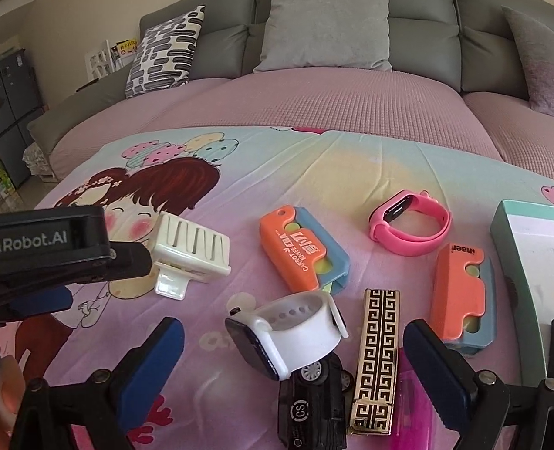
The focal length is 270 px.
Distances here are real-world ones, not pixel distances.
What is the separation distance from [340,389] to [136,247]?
125 millimetres

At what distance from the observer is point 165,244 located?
141mm

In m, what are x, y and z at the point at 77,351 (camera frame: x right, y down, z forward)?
(-0.153, 0.091, 0.144)

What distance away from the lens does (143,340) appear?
0.497 feet

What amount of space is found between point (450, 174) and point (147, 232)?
0.977ft

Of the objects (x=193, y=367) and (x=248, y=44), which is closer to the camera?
(x=193, y=367)

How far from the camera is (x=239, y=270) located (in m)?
0.182

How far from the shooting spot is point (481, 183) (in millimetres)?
210

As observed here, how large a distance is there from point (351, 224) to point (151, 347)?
0.528 ft

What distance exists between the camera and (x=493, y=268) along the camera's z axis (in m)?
0.129

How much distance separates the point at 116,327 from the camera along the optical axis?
160 millimetres

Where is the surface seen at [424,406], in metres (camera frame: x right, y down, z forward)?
(0.070, 0.086, 0.092)

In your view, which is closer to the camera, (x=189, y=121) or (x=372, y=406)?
(x=372, y=406)

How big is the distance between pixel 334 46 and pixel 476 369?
77.6cm

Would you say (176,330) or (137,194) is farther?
(137,194)

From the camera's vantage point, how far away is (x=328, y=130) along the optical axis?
33.6cm

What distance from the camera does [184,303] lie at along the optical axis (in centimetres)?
17.0

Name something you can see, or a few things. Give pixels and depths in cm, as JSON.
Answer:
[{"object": "white hair clip", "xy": [188, 249], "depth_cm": 15.1}, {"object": "white watch", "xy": [286, 336], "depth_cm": 9.9}, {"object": "gold patterned lighter", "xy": [376, 359], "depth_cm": 11.2}, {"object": "pink wristband", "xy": [410, 223], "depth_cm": 18.8}, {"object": "black toy car", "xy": [317, 426], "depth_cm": 8.4}, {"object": "pink lighter", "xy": [409, 434], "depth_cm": 8.3}]
